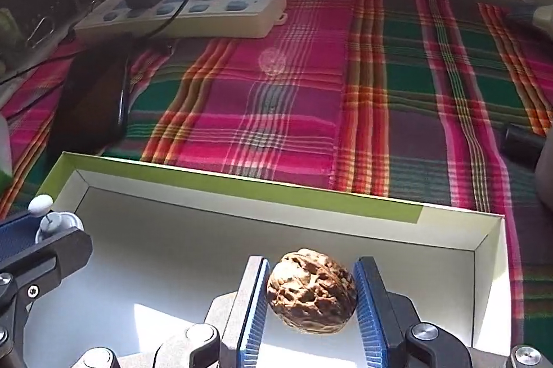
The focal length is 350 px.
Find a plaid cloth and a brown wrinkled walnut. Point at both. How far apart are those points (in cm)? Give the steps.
Plaid cloth: pixel (380, 91), depth ≈ 23.4 cm
Brown wrinkled walnut: pixel (311, 291), depth ≈ 9.8 cm
Gap in the image plane ≈ 10.8 cm
Depth gap = 23.4 - 9.8 = 13.6 cm
Straight-line distance = √(gap in the image plane² + depth gap²) = √(10.8² + 13.6²) = 17.4 cm
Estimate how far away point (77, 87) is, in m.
0.255
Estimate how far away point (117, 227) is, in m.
0.176
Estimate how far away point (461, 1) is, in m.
0.329
